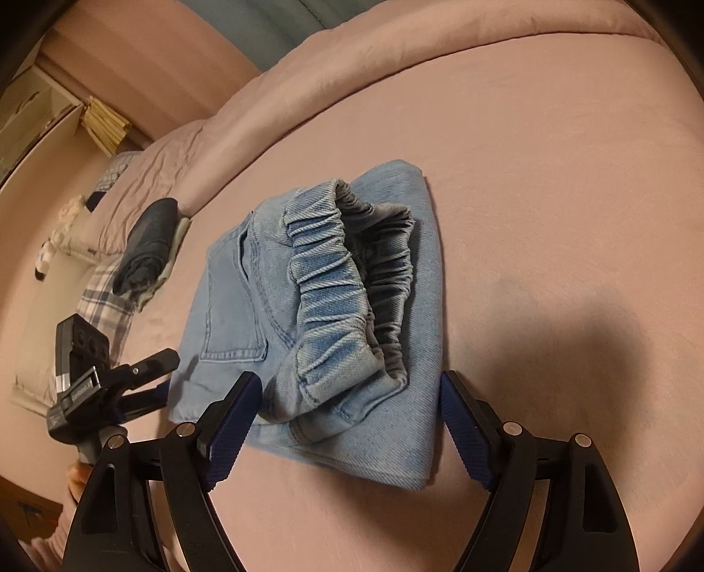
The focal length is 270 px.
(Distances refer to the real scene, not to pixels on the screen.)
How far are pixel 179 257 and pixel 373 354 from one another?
20.86 inches

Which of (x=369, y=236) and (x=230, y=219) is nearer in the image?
(x=369, y=236)

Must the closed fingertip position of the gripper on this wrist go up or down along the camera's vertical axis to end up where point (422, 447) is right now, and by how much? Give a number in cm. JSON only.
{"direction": "down", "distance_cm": 2.5}

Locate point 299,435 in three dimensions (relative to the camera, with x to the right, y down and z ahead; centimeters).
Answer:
(-2.6, 6.8, 12.3)

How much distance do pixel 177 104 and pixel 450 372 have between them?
1520 mm

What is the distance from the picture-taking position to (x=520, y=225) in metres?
0.125

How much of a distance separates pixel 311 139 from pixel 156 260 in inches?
15.52

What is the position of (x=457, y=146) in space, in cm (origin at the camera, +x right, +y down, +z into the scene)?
(8.2, -11.7, 17.6)

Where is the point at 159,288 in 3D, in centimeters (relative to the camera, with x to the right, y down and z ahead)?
(-41.2, -2.3, 48.6)

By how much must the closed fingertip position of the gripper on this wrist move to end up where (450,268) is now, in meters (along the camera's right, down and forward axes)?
(0.053, -0.053, 0.012)

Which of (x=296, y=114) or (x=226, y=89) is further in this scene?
(x=226, y=89)

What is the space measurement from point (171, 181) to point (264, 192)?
690 mm

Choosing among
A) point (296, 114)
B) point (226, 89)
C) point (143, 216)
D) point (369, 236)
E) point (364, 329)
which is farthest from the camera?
point (226, 89)

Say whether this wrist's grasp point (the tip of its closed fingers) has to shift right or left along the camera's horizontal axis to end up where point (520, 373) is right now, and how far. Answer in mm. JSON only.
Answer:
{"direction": "right", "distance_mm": 72}

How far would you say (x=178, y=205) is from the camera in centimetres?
53.6

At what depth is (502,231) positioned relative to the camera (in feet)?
0.431

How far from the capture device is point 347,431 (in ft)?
0.385

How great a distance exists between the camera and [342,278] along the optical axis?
0.358ft

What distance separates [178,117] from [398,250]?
1.478 meters

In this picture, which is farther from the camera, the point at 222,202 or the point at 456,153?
the point at 222,202

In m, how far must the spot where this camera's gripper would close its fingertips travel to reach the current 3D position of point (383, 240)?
0.071

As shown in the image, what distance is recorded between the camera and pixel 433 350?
118mm

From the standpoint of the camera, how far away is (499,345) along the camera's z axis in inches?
4.32

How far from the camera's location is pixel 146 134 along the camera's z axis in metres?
0.967

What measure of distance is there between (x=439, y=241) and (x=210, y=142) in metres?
0.928

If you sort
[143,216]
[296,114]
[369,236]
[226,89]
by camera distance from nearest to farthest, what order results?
[369,236], [296,114], [143,216], [226,89]

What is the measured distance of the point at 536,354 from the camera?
9.8cm
